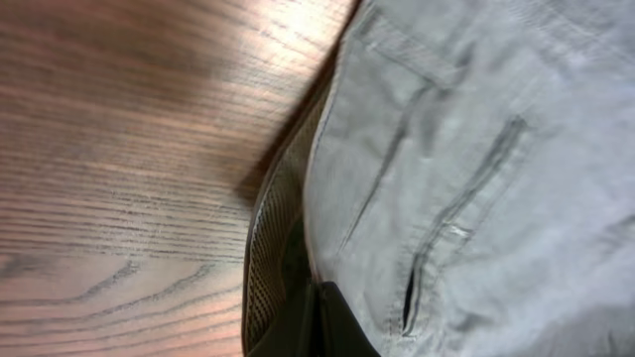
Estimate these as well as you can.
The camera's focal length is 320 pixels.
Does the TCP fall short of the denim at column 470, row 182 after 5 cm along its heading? yes
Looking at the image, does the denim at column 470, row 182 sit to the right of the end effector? yes
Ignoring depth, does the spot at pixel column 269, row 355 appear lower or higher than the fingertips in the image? lower
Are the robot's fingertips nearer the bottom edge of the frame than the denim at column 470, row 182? yes
